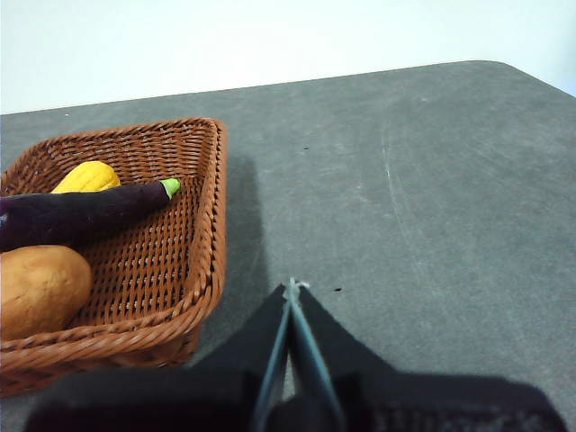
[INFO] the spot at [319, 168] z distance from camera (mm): 441
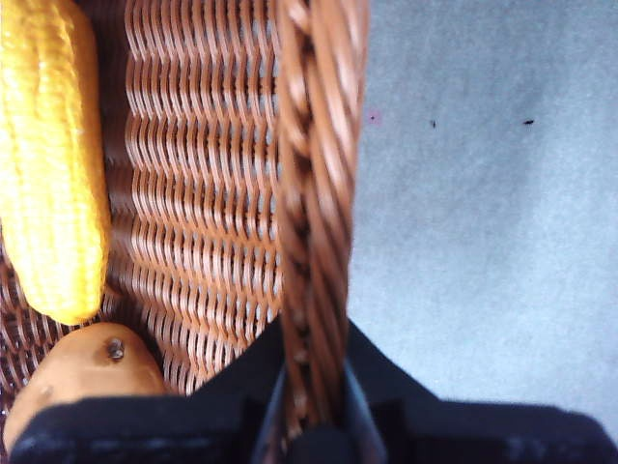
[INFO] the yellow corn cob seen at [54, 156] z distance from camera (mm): 190
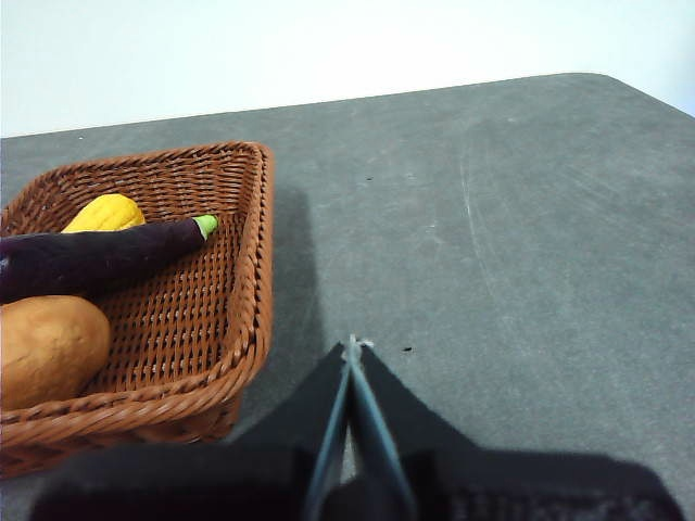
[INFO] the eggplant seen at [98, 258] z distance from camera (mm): 294
